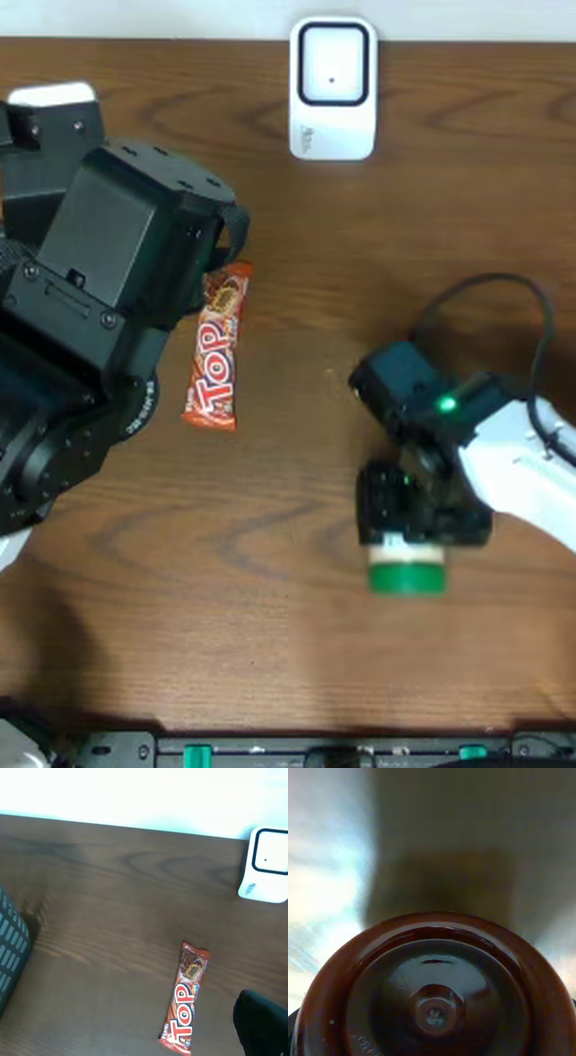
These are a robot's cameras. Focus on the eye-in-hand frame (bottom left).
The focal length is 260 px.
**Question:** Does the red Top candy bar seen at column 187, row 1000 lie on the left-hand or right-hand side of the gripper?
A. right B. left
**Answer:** A

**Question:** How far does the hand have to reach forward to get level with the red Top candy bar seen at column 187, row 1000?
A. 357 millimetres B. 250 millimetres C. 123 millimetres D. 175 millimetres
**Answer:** B

